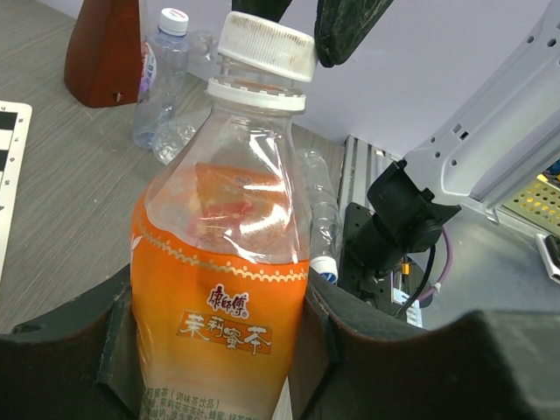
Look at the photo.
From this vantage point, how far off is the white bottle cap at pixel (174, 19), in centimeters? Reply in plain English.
The white bottle cap at pixel (174, 19) appears at a camera distance of 41.1 centimeters.
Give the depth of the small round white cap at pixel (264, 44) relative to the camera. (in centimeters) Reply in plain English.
From the viewpoint of this photo, the small round white cap at pixel (264, 44) is 9.9 centimeters away.
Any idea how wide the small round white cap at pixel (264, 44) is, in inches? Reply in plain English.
Side to side, the width of the small round white cap at pixel (264, 44) is about 0.5 inches.
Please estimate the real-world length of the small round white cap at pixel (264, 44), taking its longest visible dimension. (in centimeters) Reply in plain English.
The real-world length of the small round white cap at pixel (264, 44) comes to approximately 2.7 centimeters.
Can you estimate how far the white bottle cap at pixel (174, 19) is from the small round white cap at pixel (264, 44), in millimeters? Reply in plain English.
Straight-line distance, the small round white cap at pixel (264, 44) to the white bottle cap at pixel (174, 19): 359 millimeters.
